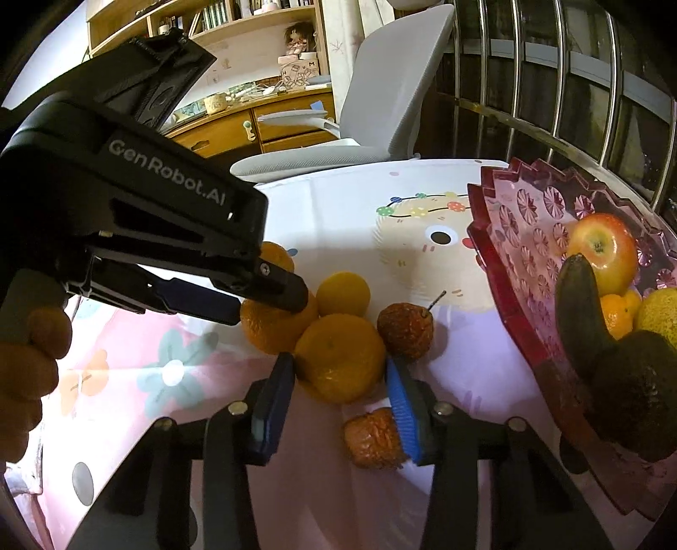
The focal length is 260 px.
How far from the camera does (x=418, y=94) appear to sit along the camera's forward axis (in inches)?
12.73

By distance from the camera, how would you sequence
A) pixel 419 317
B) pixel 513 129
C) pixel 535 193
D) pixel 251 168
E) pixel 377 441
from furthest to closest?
1. pixel 513 129
2. pixel 251 168
3. pixel 535 193
4. pixel 419 317
5. pixel 377 441

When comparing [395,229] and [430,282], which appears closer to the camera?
[430,282]

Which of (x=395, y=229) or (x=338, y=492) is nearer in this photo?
(x=338, y=492)

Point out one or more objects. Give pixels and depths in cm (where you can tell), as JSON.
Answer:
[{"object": "glossy apple", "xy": [602, 249]}, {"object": "rough dark avocado", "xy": [635, 394]}, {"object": "pink dish", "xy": [521, 237], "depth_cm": 14.8}]

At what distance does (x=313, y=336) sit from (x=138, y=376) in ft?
0.504

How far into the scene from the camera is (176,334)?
17.2 cm

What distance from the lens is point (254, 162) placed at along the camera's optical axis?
31.5 cm

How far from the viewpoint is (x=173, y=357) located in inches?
6.24

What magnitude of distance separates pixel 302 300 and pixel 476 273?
13.4 centimetres

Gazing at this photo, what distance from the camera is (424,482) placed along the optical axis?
0.096m

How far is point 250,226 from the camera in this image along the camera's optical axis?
0.223 ft

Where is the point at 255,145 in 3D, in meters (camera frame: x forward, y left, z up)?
(0.900, 0.346, 0.598)

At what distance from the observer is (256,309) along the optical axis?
135 millimetres

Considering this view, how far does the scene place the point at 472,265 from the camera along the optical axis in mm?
185

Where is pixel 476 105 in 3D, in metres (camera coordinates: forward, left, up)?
(0.450, -0.337, 0.462)

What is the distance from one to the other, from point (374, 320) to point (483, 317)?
7.4 cm

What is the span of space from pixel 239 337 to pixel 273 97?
3.367ft
